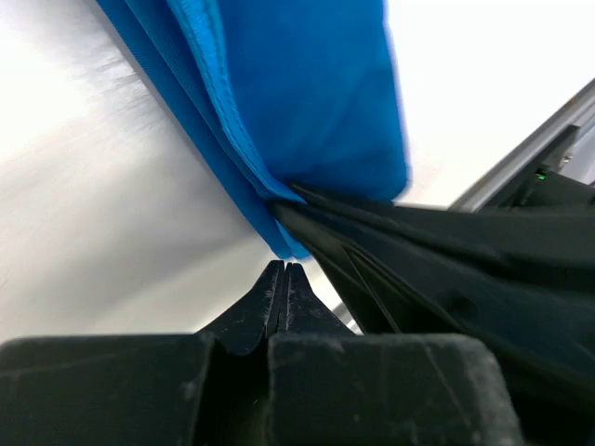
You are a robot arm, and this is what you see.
> Camera-to-point at (x=385, y=116) range? Roughly is fine. Say it as you would aloud.
One hundred forty-four millimetres.
> Camera-to-point at (x=188, y=227) range? Roughly is fine. Say it as you would aloud.
One hundred thirty millimetres.
> Camera-to-point at (x=103, y=214) range? Roughly is fine. Say it as you would aloud.
One hundred seven millimetres.
> Camera-to-point at (x=394, y=85) range? Roughly is fine. Say it as you would aloud.
One hundred forty millimetres.
> Camera-to-point at (x=203, y=304) range? Roughly is fine. Say it as you would aloud.
One hundred fifty-seven millimetres.
